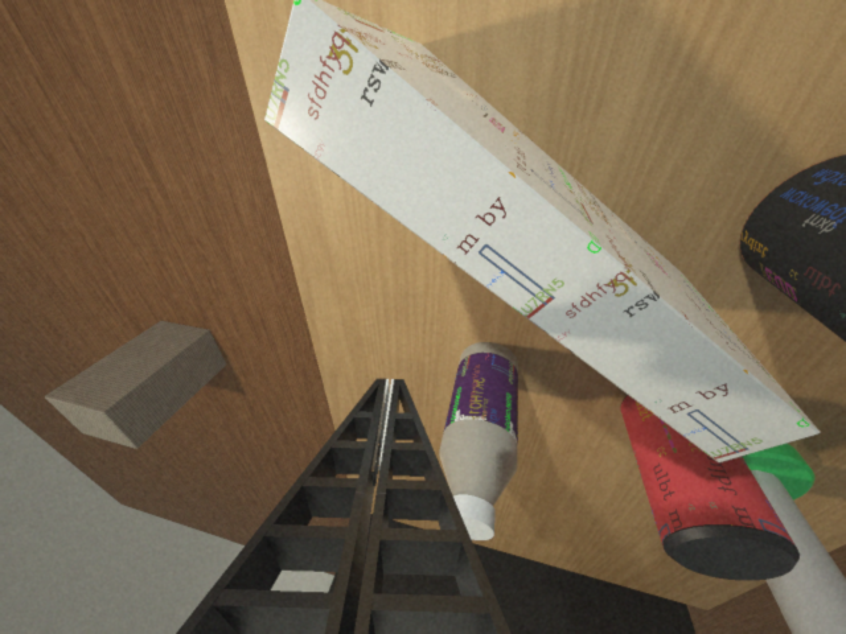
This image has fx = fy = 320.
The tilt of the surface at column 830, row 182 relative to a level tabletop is 90 deg.
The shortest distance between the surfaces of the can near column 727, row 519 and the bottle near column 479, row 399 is 9.7 cm.
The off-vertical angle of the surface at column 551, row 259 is 90 deg.
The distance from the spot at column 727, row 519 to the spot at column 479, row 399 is 15.7 cm.
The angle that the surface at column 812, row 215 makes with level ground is 90 deg.
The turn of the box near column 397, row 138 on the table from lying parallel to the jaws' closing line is 32 deg.
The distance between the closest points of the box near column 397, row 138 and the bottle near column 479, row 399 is 10.0 cm.
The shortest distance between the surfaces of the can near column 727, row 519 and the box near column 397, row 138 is 8.4 cm.
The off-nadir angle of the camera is 38 deg.
